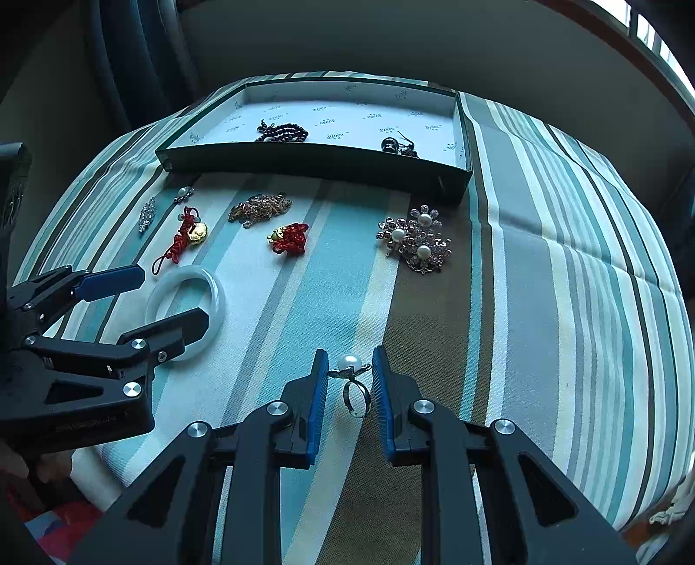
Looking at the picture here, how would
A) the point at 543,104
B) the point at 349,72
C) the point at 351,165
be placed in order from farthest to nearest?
1. the point at 543,104
2. the point at 349,72
3. the point at 351,165

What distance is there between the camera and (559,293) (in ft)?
0.510

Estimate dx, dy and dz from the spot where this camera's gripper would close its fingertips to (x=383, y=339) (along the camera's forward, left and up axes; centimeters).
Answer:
(1.7, -1.6, 1.0)

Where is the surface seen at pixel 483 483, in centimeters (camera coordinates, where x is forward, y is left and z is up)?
(5.8, -4.0, -5.8)

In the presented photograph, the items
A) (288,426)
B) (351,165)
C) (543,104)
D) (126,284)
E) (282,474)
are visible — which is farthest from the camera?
(543,104)

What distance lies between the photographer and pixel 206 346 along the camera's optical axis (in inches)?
5.69

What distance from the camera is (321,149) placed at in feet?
0.604

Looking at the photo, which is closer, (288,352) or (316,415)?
(316,415)

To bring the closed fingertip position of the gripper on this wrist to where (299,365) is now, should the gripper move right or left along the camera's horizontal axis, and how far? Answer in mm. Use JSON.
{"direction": "left", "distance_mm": 30}

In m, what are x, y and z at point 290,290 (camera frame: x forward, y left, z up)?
(0.163, 0.039, 0.001)

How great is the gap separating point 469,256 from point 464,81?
667 millimetres

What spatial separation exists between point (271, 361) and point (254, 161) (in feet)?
0.580

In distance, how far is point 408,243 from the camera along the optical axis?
16.7 cm

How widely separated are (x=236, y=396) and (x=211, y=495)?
0.084 metres

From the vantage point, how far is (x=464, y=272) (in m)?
0.166

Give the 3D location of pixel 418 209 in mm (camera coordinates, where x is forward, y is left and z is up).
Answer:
(194, -52, 63)

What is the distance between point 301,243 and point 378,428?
12.3cm

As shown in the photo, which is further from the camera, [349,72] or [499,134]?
[349,72]

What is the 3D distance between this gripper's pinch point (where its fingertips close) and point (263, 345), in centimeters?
5.5

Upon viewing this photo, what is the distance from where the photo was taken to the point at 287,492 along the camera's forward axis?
0.105m

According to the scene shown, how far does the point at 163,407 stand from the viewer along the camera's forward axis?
0.123m

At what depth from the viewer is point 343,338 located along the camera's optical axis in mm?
147

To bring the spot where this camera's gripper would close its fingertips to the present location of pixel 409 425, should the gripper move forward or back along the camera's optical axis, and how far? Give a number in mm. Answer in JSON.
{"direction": "back", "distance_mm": 55}

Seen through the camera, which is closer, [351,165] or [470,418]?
[470,418]

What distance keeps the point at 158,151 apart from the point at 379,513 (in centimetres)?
37.2

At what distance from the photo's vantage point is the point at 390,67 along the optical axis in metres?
0.520

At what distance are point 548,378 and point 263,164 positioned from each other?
10.99 inches
